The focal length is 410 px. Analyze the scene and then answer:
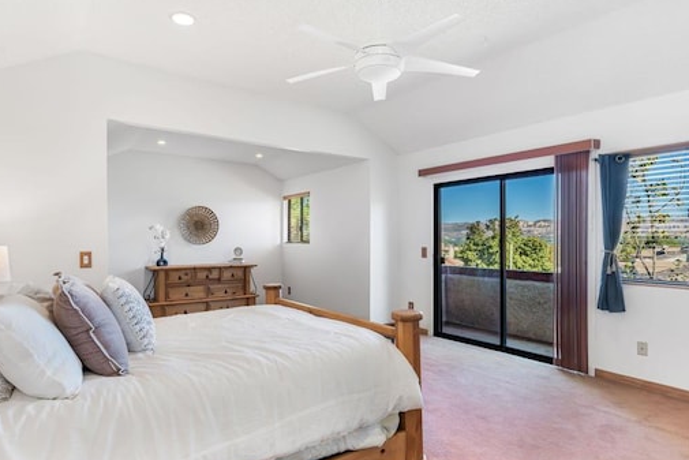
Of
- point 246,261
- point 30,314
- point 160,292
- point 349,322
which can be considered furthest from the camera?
point 246,261

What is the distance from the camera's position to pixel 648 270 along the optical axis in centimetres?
357

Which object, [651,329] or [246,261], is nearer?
[651,329]

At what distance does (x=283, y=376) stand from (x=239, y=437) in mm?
295

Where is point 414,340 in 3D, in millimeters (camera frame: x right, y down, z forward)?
(367, 592, 2200)

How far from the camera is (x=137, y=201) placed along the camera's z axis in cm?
544

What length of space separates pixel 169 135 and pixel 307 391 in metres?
3.97

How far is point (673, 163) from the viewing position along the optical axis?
3.43 meters

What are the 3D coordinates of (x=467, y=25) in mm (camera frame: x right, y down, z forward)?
(835, -1401, 2903)

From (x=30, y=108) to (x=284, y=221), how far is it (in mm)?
4217

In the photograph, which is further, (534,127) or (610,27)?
(534,127)

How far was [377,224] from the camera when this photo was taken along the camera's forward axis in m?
5.23

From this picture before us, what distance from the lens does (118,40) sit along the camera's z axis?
288 cm

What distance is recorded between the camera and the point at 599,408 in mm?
3044

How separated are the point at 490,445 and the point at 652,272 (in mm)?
2197

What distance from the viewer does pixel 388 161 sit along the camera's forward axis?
536 cm

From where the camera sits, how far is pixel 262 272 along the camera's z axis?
6553mm

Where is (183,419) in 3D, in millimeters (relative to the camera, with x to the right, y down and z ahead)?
(-583, 686, 1432)

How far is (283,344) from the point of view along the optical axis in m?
2.02

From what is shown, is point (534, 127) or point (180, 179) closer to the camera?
point (534, 127)

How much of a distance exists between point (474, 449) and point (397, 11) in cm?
271

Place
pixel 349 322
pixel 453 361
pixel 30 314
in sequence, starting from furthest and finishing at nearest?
1. pixel 453 361
2. pixel 349 322
3. pixel 30 314

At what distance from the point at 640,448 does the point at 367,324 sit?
5.76ft
